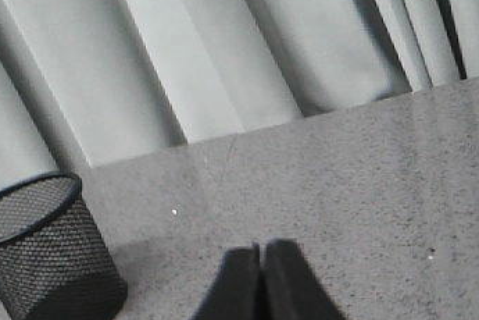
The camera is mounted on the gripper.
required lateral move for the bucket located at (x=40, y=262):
Left.
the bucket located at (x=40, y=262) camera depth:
45 centimeters.
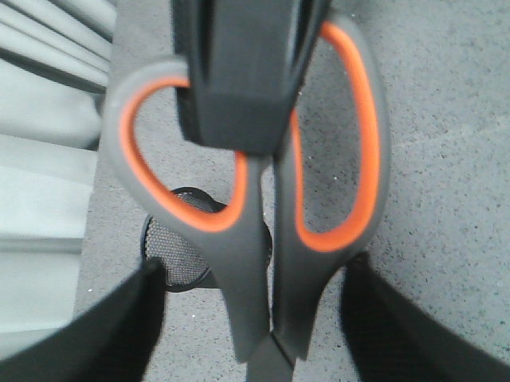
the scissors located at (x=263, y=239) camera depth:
12 centimeters.
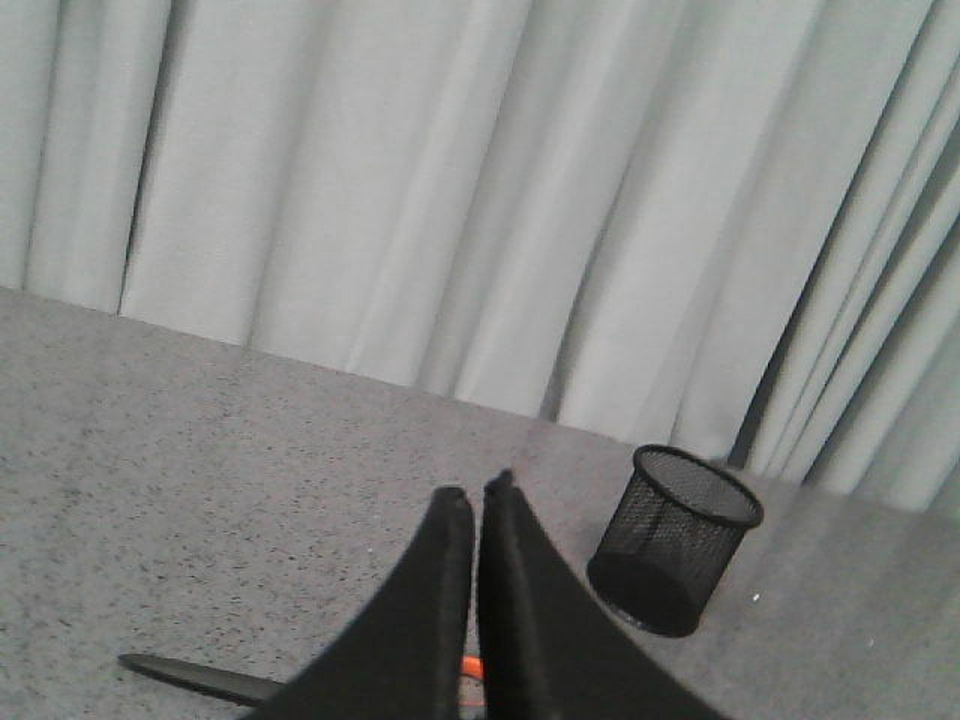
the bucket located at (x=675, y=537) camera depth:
47 centimeters.
